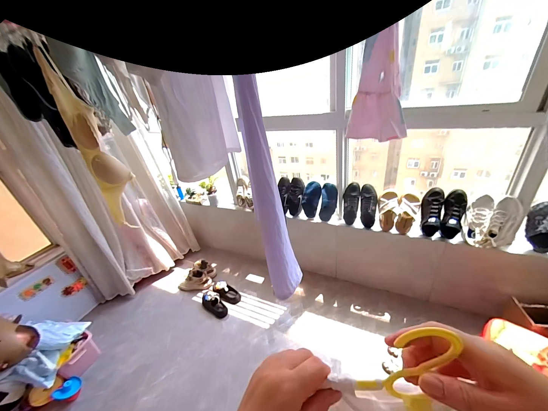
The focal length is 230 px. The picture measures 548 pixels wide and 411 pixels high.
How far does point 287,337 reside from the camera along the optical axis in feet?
4.906

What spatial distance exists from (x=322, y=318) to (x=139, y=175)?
171.7 cm

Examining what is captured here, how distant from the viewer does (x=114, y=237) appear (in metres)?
1.701

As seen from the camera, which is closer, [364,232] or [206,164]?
[206,164]

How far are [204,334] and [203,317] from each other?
13.2cm

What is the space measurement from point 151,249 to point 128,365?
0.776 metres

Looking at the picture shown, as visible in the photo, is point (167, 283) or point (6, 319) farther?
point (167, 283)

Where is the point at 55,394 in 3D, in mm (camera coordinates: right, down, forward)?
(-1164, 1011, 1243)

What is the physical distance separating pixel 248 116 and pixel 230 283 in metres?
1.693

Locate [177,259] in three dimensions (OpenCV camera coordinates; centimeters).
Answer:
(-87.2, 49.0, 210.3)

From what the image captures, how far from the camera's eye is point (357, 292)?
1.628 m

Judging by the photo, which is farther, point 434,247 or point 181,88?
point 434,247

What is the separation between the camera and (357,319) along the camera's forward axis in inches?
60.04

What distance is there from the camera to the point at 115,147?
1.712m

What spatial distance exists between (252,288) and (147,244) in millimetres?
927

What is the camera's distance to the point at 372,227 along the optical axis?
1443 millimetres

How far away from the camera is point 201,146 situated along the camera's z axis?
77.0 cm

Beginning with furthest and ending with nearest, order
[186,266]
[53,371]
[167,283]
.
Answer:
[186,266] → [167,283] → [53,371]

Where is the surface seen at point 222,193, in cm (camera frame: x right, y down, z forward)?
(-41.8, -9.9, 188.4)

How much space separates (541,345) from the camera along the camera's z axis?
3.255ft

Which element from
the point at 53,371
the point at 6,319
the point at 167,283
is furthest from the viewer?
the point at 167,283

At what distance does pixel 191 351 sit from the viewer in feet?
4.834

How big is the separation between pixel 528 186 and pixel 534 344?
69.4 centimetres
